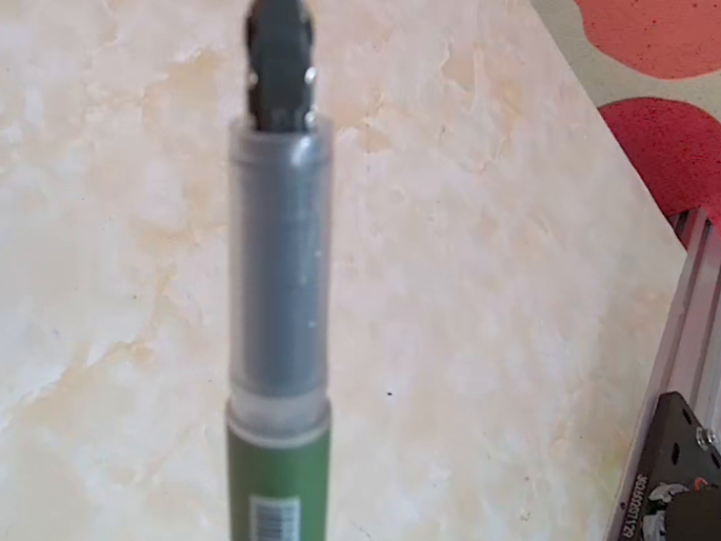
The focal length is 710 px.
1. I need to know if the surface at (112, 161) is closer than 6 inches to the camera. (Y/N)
N
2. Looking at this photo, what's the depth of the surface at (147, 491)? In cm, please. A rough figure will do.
23 centimeters
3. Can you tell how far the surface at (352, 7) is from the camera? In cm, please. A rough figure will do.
39 centimeters
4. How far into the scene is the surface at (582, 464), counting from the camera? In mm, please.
414 millimeters
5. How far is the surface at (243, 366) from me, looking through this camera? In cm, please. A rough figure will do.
7 centimeters
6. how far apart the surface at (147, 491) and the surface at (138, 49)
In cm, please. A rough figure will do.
16 centimeters
